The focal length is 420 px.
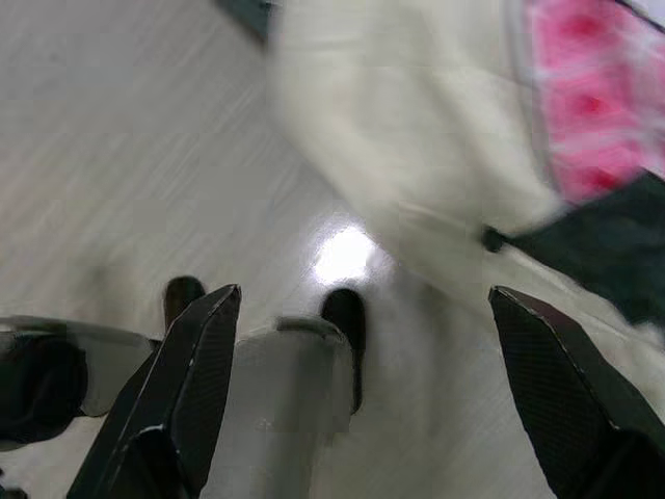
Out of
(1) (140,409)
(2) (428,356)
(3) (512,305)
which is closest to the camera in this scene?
(1) (140,409)

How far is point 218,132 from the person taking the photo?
2.327 ft

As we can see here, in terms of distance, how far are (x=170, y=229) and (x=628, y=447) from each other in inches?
28.48

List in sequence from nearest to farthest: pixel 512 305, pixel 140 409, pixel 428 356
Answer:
pixel 140 409, pixel 512 305, pixel 428 356

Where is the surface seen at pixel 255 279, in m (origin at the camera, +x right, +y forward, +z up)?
(-0.127, 0.700, -0.060)

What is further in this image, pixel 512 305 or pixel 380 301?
pixel 380 301

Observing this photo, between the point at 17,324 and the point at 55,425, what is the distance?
3.68 inches

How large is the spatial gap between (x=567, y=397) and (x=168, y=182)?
2.388ft

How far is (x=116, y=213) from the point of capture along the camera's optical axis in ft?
2.377

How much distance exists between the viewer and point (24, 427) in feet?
1.117

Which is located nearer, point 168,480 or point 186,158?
point 168,480

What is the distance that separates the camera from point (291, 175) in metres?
0.698

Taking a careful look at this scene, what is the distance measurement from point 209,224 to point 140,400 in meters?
0.664

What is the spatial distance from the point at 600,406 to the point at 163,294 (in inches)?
28.62

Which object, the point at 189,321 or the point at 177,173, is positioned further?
the point at 177,173

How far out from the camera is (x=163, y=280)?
0.713 meters

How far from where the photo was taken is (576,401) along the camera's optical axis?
74 millimetres

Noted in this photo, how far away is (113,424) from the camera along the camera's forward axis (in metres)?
0.068

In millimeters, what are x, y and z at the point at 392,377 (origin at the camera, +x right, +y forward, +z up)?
(97, 679, -218)

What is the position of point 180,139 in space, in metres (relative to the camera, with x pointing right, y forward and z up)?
(-0.257, 0.718, 0.174)

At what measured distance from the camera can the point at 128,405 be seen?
7.0 centimetres

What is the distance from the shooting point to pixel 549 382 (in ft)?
0.275

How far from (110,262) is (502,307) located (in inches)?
29.48
